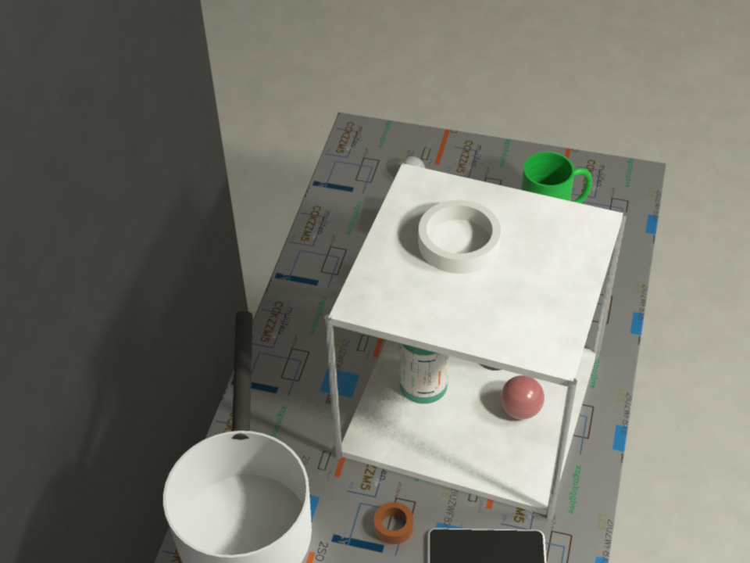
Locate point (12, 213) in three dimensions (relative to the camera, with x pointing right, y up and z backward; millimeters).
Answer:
(-426, 79, -1438)

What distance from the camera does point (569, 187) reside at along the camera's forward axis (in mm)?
1739

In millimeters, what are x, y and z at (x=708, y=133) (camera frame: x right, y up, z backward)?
(835, 371, -3065)

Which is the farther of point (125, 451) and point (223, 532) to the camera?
point (125, 451)

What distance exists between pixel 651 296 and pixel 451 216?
1.382 meters

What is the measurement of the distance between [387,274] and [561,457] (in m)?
0.288

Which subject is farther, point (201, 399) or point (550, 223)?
point (201, 399)

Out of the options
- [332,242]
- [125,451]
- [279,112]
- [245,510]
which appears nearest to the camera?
[245,510]

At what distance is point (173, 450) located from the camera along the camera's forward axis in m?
2.180

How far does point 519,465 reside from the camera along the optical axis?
1540mm

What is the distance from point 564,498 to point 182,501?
472 millimetres

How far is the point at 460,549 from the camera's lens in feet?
4.819

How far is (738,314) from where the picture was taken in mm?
2681

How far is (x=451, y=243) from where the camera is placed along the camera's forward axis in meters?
1.426

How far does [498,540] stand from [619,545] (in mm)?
920

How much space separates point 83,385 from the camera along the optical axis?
173.1cm

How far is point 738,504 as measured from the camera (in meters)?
2.372
